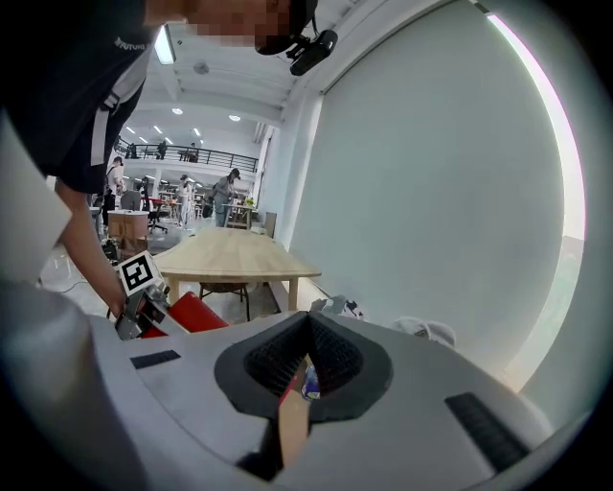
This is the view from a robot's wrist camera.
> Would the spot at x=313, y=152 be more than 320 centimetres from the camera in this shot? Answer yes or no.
No
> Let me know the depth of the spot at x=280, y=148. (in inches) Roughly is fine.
79
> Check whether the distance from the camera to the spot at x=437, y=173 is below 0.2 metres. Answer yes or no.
No
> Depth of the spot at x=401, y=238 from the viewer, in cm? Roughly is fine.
57
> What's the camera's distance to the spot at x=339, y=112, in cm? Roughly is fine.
101
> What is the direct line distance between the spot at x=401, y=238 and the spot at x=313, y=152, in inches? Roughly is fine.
50
